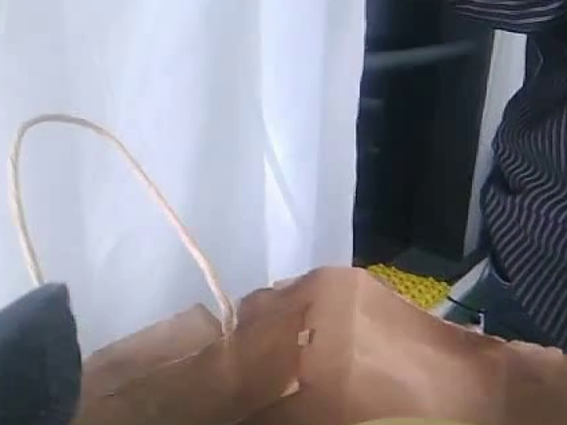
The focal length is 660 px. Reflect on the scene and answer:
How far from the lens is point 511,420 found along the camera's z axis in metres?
0.24

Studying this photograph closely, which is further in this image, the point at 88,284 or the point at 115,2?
the point at 88,284

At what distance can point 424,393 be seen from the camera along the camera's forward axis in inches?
10.52

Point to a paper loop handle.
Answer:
(138, 169)

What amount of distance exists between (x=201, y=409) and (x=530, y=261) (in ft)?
1.54

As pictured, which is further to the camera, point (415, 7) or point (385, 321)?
point (415, 7)

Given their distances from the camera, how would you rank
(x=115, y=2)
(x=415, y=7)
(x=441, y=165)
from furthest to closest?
(x=441, y=165)
(x=415, y=7)
(x=115, y=2)

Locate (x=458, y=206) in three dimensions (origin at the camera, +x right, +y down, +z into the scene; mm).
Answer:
(762, -25, 2846)

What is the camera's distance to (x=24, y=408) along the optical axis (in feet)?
0.35

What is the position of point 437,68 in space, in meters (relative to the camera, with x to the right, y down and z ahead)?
(0.618, -0.574, 2.569)

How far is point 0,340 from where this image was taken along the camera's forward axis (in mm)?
99

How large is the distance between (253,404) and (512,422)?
0.326 feet

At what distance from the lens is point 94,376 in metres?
0.21

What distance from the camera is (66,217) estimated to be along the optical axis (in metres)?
0.59

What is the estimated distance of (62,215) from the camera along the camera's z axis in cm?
58.6

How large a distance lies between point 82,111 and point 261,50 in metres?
0.22

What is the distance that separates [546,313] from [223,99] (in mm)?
385

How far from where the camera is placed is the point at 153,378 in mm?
231
